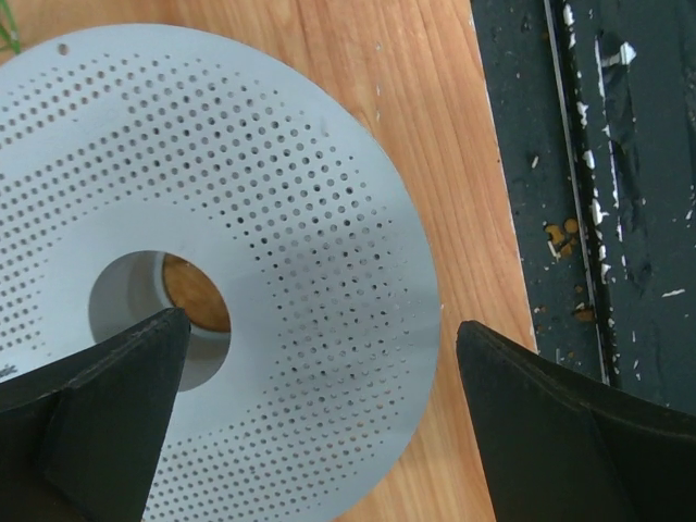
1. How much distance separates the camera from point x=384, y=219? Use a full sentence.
The camera sees point x=384, y=219 at a depth of 5.8 inches.
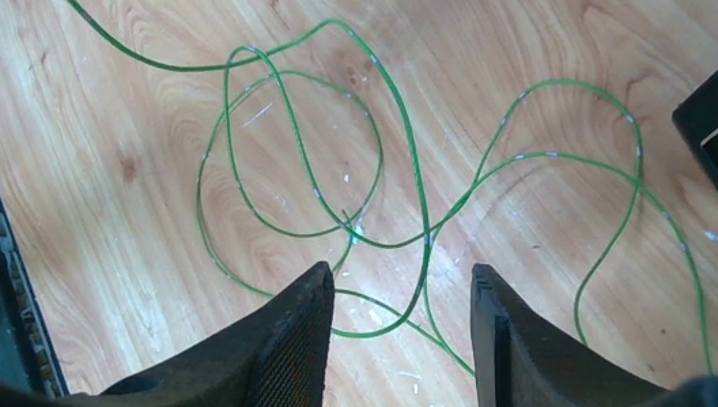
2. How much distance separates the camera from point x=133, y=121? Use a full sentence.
The camera sees point x=133, y=121 at a depth of 15.3 inches.
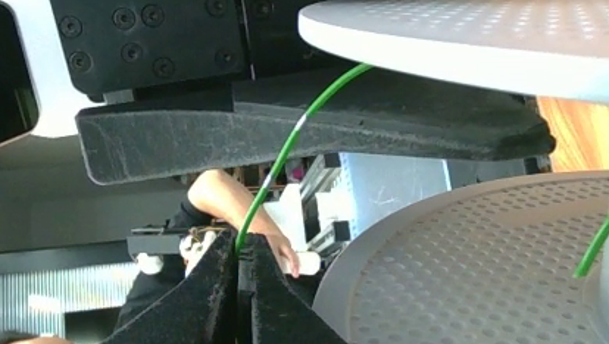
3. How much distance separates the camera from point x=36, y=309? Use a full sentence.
The camera sees point x=36, y=309 at a depth of 148.0 inches.
